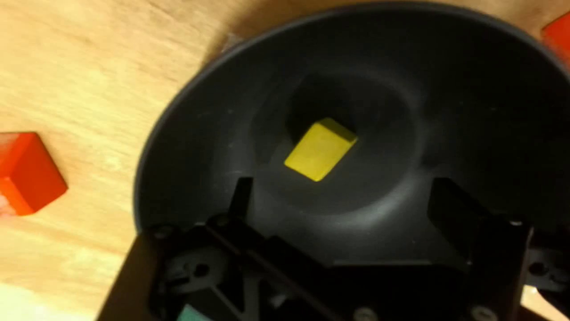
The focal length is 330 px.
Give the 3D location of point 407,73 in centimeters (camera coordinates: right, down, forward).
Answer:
(5.3, -3.9, 14.3)

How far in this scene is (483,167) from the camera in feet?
0.501

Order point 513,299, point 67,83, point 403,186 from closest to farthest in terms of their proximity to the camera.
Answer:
point 513,299 → point 67,83 → point 403,186

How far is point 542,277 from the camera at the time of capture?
0.115 meters

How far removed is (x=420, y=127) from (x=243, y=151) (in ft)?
0.296

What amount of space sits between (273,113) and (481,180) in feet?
0.342

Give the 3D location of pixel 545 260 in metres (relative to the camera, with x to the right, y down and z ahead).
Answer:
(0.089, 0.034, 0.113)

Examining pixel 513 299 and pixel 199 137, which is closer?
pixel 513 299

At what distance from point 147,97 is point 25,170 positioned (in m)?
0.069

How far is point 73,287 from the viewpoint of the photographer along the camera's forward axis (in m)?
0.242

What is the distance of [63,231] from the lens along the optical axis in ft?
0.691

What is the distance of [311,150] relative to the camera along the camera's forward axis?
0.502 ft

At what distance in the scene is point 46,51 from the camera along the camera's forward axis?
0.149 metres

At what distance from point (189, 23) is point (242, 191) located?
7.8 centimetres

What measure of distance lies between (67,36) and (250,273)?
134 millimetres

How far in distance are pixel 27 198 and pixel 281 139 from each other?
0.127 metres

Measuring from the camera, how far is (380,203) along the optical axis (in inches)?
7.43

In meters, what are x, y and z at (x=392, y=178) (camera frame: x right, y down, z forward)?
(0.059, 0.009, 0.182)

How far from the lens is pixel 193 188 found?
0.150 meters

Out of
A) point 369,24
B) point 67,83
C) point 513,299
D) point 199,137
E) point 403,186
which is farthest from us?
point 403,186

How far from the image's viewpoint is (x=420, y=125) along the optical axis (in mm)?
163

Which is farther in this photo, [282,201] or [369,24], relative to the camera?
[282,201]

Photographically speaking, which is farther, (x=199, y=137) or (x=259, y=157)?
(x=259, y=157)
